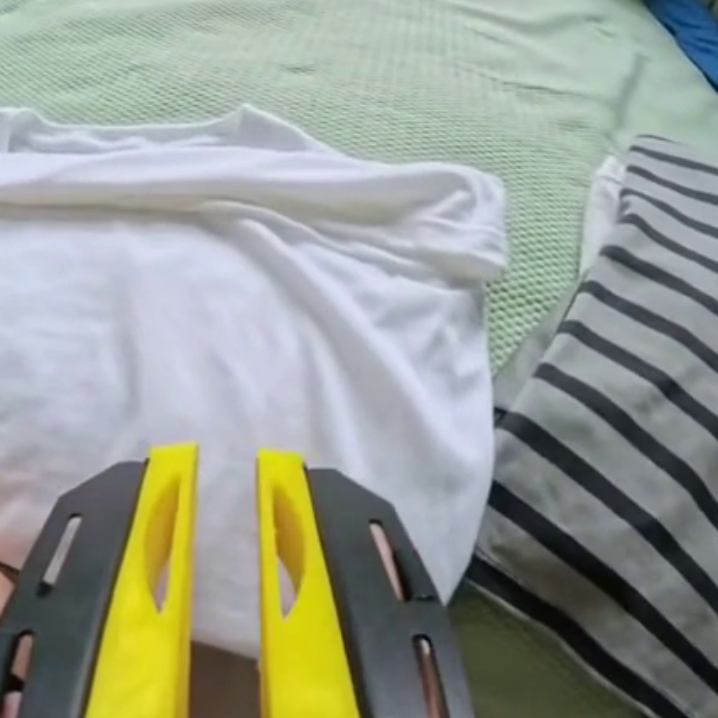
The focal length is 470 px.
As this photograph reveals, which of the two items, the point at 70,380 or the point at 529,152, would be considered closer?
the point at 70,380

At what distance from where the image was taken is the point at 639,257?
30.1 centimetres

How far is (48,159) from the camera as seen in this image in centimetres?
31.3

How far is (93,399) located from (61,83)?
13.60 inches

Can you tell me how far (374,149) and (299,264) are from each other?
13.9 cm

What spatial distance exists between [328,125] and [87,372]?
0.891ft

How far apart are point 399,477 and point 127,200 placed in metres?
0.26

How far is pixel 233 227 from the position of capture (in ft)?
0.99

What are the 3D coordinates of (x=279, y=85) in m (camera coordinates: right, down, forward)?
(-0.057, -0.249, 0.396)

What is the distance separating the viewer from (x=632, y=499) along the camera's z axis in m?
0.24

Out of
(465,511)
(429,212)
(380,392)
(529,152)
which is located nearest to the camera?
(465,511)

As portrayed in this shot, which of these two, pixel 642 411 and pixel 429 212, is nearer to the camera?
pixel 642 411

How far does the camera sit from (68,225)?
0.944 ft

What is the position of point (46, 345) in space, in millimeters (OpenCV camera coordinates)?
(-185, -16, 244)

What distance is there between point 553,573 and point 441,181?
0.814 feet

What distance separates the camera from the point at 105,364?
9.69 inches

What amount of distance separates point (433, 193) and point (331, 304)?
0.11 meters

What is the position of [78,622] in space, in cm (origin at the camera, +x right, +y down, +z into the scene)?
(-4.3, 4.1, 5.7)

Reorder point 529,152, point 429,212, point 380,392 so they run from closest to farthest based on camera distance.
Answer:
point 380,392 → point 429,212 → point 529,152

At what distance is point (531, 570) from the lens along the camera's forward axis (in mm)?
233

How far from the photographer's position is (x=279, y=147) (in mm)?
343

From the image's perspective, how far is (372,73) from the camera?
43.2 cm

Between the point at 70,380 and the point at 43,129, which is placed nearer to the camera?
the point at 70,380
